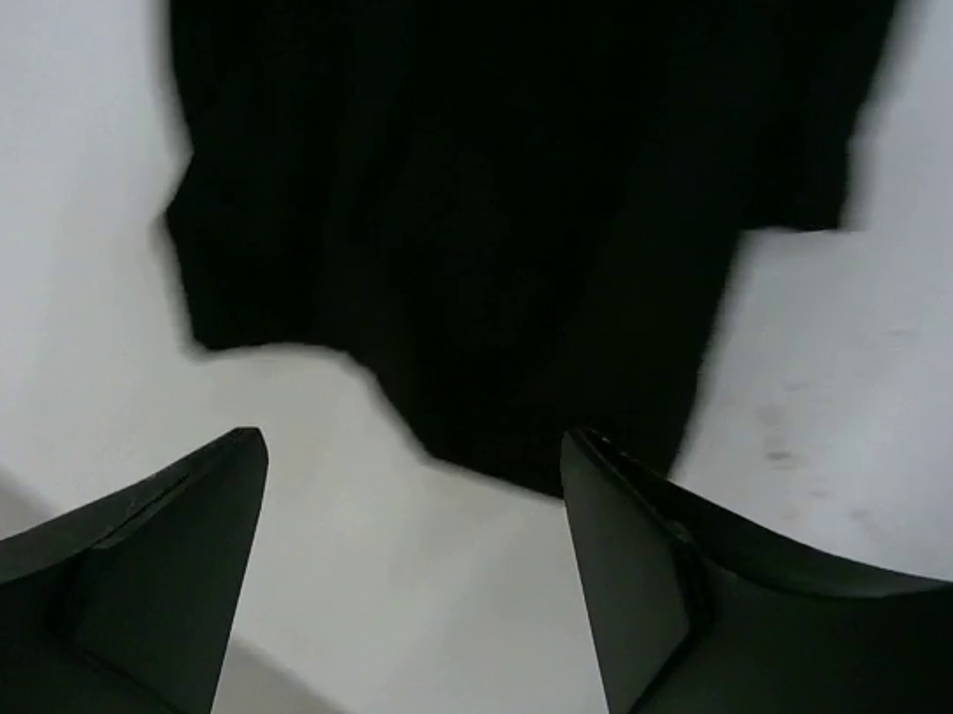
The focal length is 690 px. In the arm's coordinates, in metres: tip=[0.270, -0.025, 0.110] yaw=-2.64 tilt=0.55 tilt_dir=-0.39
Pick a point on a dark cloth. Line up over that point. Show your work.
Dark cloth: at (485, 162)
Spot straight below the gripper: (517, 303)
Offset right in the picture: about -0.012 m
Offset up in the picture: about 0.045 m
Picture right, in the arm's axes = (cos(yaw), sin(yaw)) = (cos(-2.64), sin(-2.64)) = (-0.877, -0.481)
Picture up, in the arm's axes = (-sin(yaw), cos(yaw)) = (0.481, -0.877)
Move = offset right * picture right + offset up * picture up = -0.012 * (-0.877, -0.481) + 0.045 * (0.481, -0.877) = (0.032, -0.034) m
Goal = tip + move = (0.270, -0.025) + (0.032, -0.034) = (0.302, -0.059) m
Distance to move = sqrt(0.032^2 + (-0.034)^2) = 0.047 m
Lined up already (within 0.02 m)? 0.047 >= 0.02, so no
